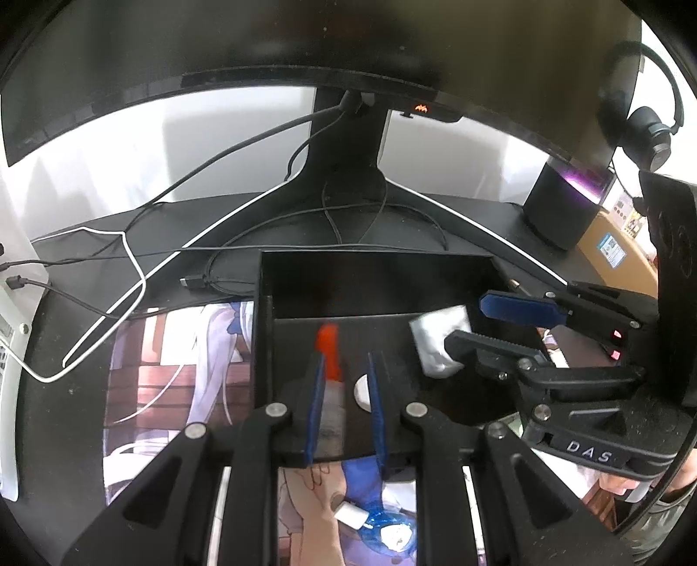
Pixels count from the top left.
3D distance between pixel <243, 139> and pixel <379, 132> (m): 0.26
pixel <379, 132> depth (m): 0.28
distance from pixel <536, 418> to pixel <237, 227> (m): 0.29
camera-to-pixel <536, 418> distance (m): 0.07
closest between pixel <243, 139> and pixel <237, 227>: pixel <237, 227>
